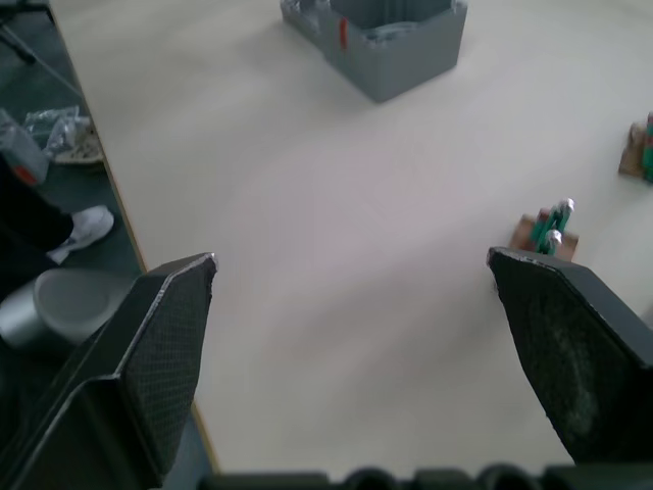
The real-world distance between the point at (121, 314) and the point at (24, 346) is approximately 33.8 cm.
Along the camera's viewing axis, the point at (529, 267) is 8.5 cm out.
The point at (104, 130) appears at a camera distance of 28.6 cm.
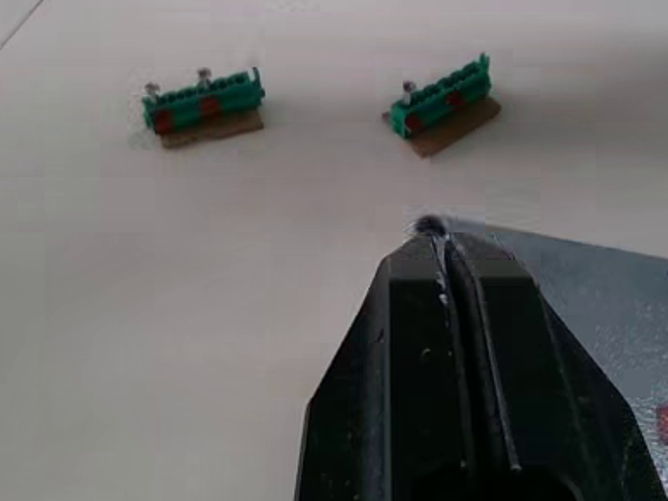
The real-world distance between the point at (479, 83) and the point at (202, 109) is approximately 11.2 cm.
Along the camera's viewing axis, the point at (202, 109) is 27.2 cm out.
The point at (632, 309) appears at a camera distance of 14.8 cm.
